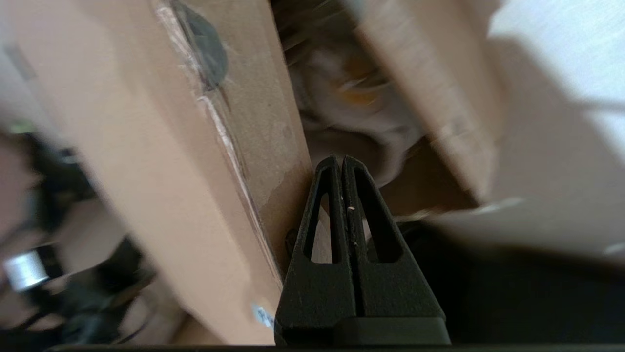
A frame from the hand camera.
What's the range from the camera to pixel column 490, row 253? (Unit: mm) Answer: 434 mm.
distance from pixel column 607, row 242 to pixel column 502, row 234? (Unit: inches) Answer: Close to 4.0 in.
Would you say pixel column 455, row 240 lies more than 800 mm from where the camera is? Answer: No
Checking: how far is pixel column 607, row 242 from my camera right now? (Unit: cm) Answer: 33.7 cm, roughly.
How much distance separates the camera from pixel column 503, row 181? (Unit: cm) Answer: Close to 36.1 cm.
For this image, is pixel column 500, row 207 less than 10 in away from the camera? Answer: No
